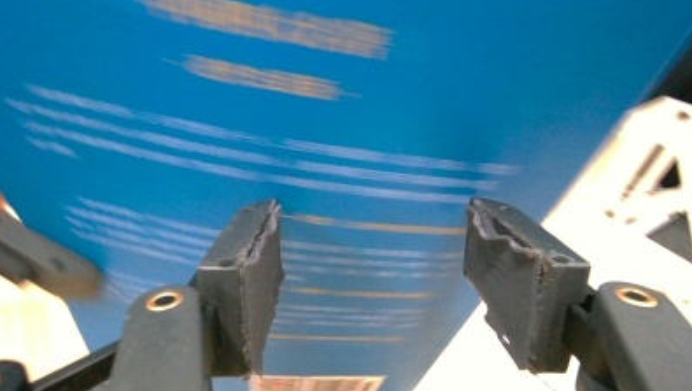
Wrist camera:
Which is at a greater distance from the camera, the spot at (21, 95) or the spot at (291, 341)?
spot at (291, 341)
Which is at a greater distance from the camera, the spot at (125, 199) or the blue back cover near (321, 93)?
spot at (125, 199)
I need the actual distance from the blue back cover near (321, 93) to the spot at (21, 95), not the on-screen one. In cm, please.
7.9
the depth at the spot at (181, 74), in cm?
8.0
